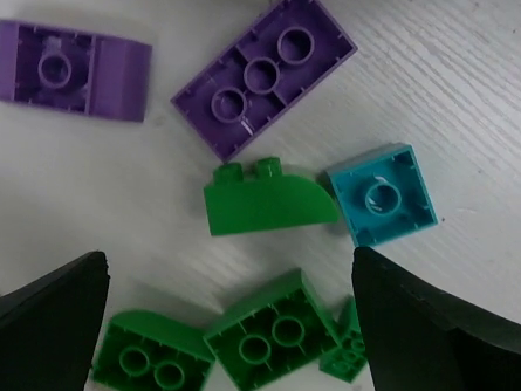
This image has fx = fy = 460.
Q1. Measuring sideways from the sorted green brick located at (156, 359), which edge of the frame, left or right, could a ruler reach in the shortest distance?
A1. left

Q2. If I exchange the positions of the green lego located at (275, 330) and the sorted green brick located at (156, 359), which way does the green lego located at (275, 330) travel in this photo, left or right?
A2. left

